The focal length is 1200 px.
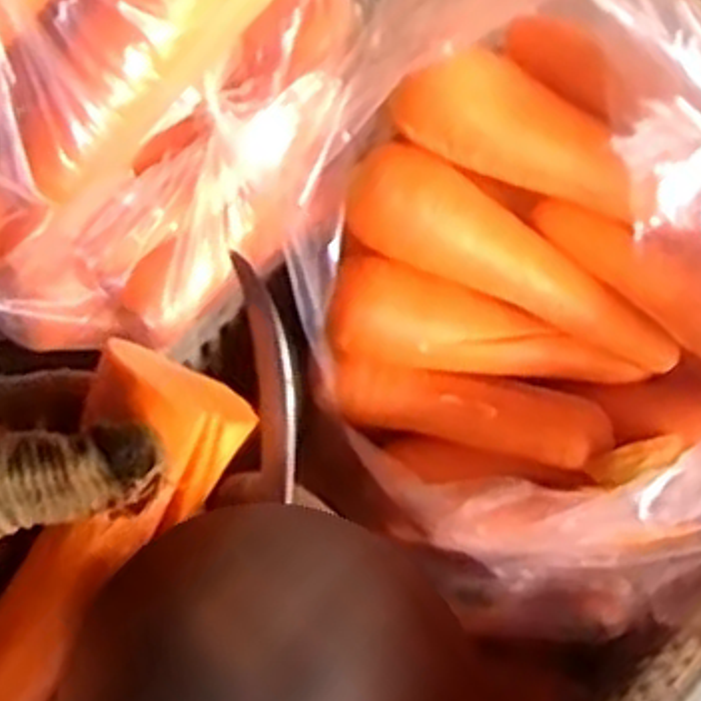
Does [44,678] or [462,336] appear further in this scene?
[462,336]

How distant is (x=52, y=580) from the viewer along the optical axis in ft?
1.225

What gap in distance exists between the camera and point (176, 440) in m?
0.359

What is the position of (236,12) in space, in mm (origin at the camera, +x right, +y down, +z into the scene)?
(-48, -141, 493)

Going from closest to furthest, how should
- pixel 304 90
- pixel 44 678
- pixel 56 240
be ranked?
pixel 44 678 < pixel 56 240 < pixel 304 90

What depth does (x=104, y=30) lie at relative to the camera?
1.477 ft

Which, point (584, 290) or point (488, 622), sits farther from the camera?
point (488, 622)

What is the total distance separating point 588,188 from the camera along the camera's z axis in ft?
2.085

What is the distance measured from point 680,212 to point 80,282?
29.8cm

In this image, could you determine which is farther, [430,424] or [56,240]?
[430,424]

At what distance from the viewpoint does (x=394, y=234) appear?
63.1 centimetres

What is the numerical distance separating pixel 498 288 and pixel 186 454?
316 millimetres

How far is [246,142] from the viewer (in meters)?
0.596

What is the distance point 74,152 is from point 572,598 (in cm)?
44.4

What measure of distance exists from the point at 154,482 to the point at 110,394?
0.033 metres

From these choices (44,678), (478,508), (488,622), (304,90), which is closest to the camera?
(44,678)

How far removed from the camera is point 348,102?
23.60 inches

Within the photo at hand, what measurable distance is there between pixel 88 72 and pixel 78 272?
123 mm

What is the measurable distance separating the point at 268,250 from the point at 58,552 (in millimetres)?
291

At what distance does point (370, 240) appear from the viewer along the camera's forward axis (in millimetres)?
634

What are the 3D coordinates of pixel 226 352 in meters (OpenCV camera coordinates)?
(-0.075, 0.001, 0.727)

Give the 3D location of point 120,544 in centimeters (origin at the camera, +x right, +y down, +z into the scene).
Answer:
(-7.2, 6.0, 37.4)

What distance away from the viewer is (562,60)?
25.17 inches
